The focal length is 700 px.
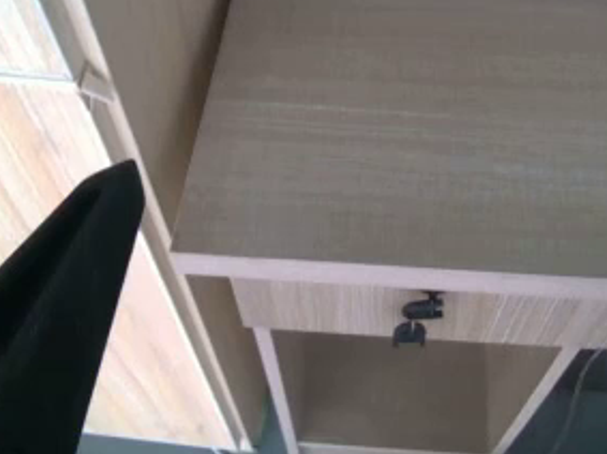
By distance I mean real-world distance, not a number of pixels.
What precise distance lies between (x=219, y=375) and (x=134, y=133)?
0.374 m

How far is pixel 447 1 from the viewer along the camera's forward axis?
565 millimetres

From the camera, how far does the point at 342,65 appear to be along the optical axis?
20.80 inches

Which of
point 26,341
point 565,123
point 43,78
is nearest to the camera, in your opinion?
point 26,341

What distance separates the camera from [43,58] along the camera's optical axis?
0.367m

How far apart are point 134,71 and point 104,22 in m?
0.051

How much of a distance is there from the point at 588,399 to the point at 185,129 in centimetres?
81.9

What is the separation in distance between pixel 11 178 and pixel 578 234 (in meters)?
0.362

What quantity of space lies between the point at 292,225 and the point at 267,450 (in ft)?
2.262

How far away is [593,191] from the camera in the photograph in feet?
1.513

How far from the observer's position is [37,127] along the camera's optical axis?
0.418m

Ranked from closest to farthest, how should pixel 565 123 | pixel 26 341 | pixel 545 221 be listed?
pixel 26 341 < pixel 545 221 < pixel 565 123

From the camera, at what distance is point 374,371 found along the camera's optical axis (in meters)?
1.001

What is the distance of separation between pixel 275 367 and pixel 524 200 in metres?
0.326

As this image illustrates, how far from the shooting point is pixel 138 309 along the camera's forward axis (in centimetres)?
61.4

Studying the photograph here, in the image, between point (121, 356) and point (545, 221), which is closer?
point (545, 221)

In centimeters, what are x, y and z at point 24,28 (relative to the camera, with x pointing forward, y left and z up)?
(35.1, 13.5, 9.6)

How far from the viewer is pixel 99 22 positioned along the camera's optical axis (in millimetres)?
375

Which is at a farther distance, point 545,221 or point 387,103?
point 387,103

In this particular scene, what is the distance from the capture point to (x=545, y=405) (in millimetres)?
1073

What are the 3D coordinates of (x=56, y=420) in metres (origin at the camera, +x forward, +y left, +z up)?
(0.098, 0.033, -0.026)

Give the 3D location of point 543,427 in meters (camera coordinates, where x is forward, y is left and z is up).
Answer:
(1.057, -0.356, -0.300)

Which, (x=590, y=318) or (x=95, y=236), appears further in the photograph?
(x=590, y=318)
